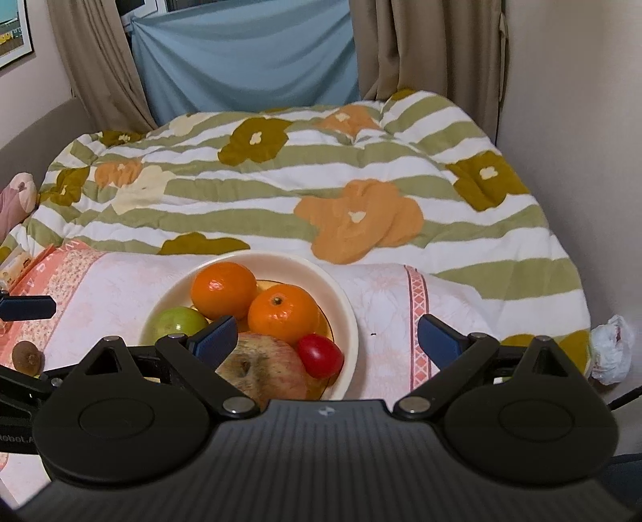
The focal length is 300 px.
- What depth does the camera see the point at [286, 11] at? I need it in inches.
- 39.9 inches
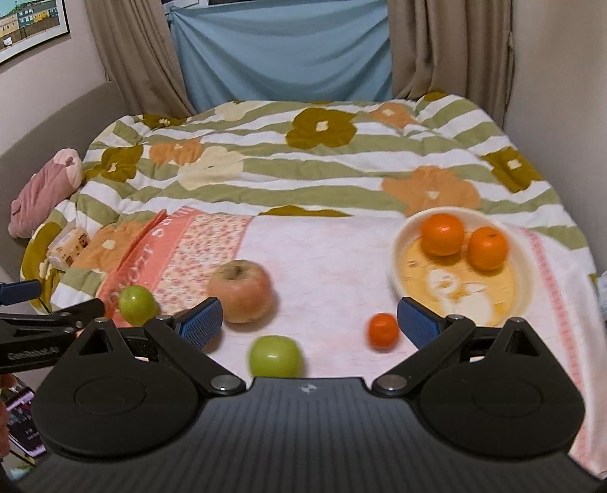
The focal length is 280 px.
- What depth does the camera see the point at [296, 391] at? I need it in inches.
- 2.2 inches
